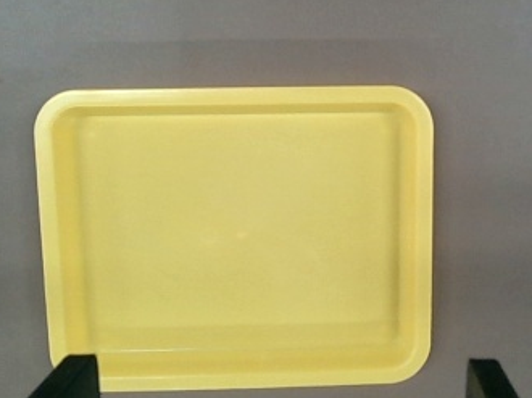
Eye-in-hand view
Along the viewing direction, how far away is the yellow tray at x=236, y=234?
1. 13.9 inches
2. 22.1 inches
2

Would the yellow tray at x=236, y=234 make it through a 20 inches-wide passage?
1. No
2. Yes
2

